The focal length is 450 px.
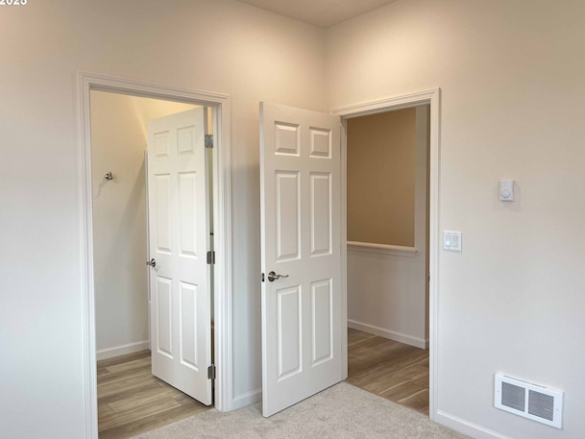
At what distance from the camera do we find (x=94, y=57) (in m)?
2.49

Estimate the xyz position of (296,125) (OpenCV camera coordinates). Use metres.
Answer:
(0.03, -0.65, 3.13)

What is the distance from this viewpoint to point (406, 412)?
3.09 meters

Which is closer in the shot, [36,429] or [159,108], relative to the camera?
[36,429]

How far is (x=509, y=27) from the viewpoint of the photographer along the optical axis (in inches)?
101

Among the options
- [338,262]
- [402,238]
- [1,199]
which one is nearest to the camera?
[1,199]

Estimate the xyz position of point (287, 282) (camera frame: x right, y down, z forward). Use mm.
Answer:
(-33, 436, 3114)

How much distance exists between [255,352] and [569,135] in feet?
7.84

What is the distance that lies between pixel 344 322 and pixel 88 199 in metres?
2.16

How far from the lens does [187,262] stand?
10.8 feet

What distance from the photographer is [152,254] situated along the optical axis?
3660 mm

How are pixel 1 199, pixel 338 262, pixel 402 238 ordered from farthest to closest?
pixel 402 238 > pixel 338 262 > pixel 1 199

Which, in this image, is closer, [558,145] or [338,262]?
[558,145]

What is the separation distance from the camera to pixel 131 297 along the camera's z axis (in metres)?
4.31

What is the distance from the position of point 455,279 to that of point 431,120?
1.03 m

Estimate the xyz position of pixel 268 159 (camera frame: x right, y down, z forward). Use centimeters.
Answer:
(-16, -39, 295)

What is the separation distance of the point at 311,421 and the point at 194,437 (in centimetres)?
75

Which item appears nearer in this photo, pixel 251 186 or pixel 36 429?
pixel 36 429

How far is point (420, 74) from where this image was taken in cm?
300

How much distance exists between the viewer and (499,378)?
2648mm

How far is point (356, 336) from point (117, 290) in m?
2.47

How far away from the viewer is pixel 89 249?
2.49 meters

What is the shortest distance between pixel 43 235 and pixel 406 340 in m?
3.51
